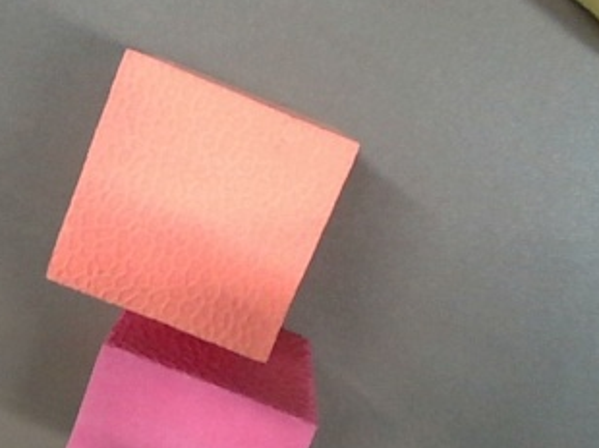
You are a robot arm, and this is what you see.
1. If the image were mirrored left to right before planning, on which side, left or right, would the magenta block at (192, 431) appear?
Right
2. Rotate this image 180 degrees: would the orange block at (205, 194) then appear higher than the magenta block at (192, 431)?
No
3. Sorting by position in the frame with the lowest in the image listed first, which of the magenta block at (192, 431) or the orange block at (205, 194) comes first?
The magenta block
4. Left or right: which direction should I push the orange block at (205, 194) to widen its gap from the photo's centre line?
Left
